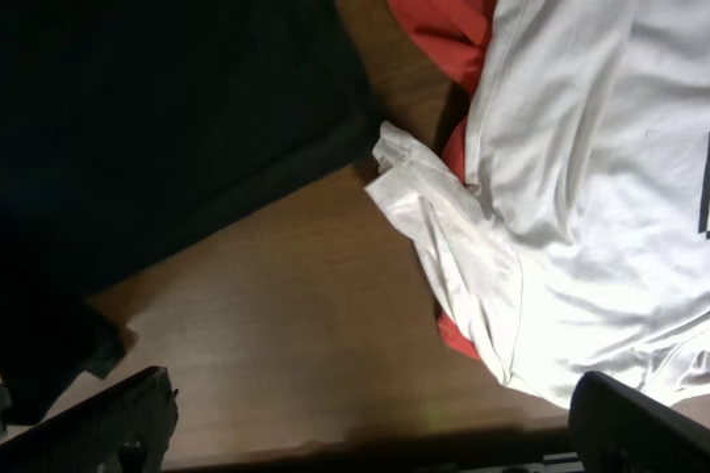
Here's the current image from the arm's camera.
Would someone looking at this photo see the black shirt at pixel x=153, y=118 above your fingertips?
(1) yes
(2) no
(1)
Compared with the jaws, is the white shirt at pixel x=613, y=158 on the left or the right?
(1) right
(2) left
(1)
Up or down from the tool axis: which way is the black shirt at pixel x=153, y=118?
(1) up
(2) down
(1)
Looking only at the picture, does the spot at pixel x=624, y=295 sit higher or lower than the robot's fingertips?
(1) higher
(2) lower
(1)
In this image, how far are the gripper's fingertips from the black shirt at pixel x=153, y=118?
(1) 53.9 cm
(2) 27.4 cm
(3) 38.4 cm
(2)
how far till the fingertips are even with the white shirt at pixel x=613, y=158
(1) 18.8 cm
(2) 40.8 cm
(1)
